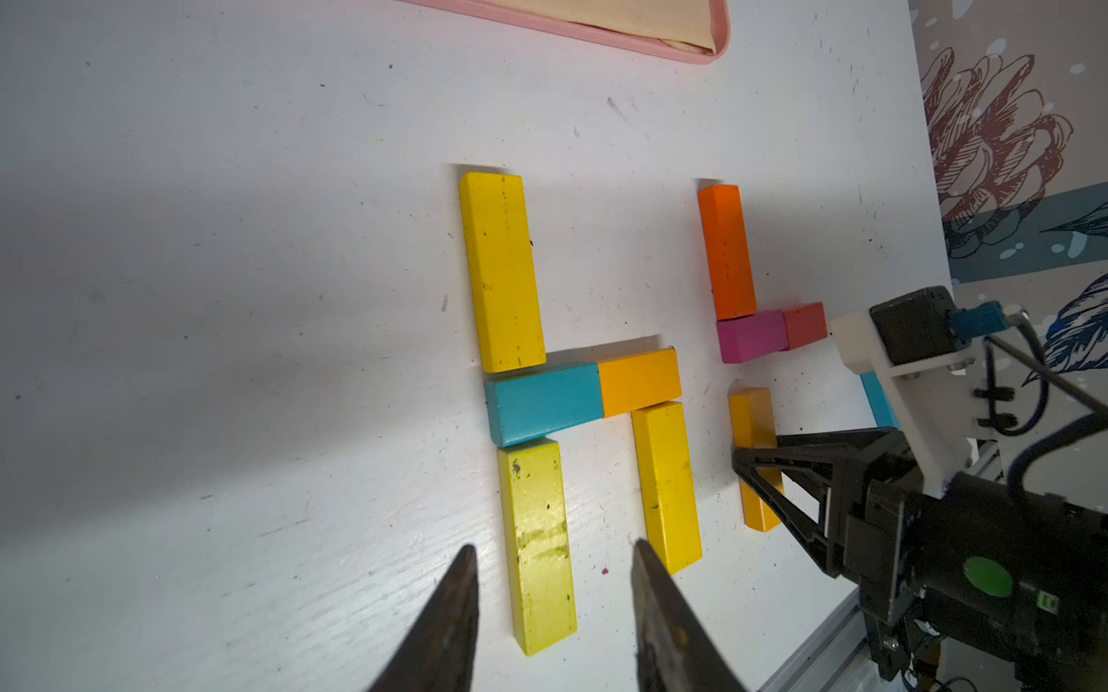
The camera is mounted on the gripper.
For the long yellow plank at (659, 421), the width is 3 centimetres.
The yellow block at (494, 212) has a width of 3 centimetres.
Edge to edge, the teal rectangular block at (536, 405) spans 3 centimetres.
